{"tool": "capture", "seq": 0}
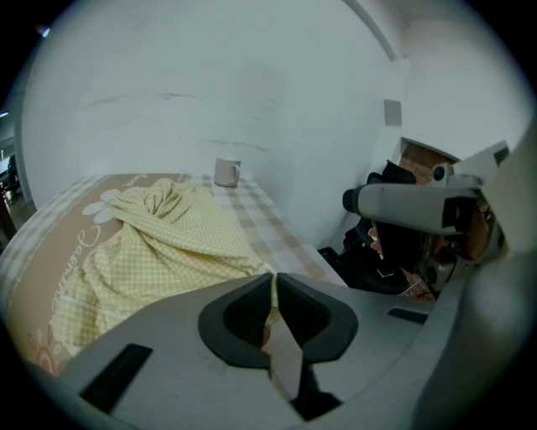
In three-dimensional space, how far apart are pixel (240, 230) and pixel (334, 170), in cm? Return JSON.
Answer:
{"answer_cm": 79.2}
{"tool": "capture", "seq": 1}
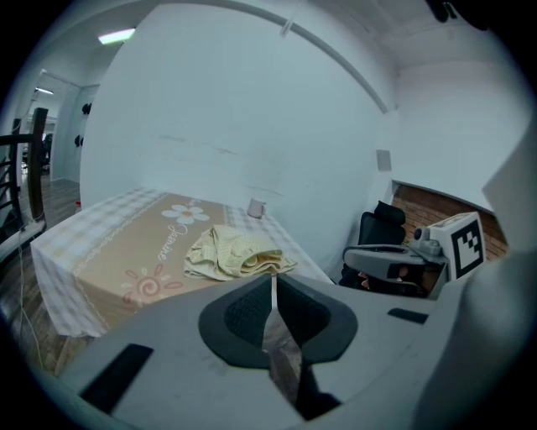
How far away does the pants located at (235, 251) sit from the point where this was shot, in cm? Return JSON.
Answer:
{"answer_cm": 26.4}
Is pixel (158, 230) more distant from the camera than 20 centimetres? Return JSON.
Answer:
{"answer": true}
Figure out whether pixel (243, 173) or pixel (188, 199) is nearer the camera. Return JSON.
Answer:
{"answer": "pixel (188, 199)"}
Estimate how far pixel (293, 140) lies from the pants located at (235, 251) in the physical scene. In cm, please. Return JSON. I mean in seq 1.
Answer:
{"answer_cm": 72.2}
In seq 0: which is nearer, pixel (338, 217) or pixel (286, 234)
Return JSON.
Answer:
{"answer": "pixel (286, 234)"}
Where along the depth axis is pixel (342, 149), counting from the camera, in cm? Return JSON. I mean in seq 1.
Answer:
{"answer_cm": 84.4}
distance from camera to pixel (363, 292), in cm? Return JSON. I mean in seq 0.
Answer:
{"answer_cm": 6.2}
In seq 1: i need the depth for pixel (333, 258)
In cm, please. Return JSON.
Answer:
{"answer_cm": 125.1}
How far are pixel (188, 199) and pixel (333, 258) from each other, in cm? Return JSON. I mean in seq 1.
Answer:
{"answer_cm": 140.7}
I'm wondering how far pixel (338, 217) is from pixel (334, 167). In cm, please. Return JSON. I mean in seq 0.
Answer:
{"answer_cm": 55.2}
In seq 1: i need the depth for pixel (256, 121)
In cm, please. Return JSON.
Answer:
{"answer_cm": 60.4}
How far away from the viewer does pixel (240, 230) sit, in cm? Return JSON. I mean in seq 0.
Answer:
{"answer_cm": 24.3}
